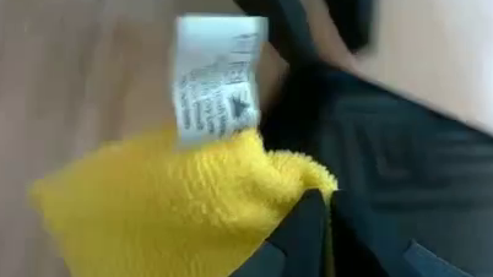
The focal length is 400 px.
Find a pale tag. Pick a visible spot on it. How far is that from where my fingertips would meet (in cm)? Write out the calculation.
Where the fingertips would meet: pixel (335, 212), depth ≈ 10.9 cm
Pale tag: pixel (218, 39), depth ≈ 11.0 cm
Ahead = object depth − fingertip depth = 11.0 − 10.9 = 0.1 cm
Right of the fingertips ≈ -3.2 cm
Down from the fingertips ≈ -4.7 cm
Total distance = √(ahead² + right² + down²) = √(0.1² + (-3.2)² + (-4.7)²) = 5.7 cm
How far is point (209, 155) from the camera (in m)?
0.102
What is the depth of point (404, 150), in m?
0.139
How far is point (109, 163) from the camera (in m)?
0.100
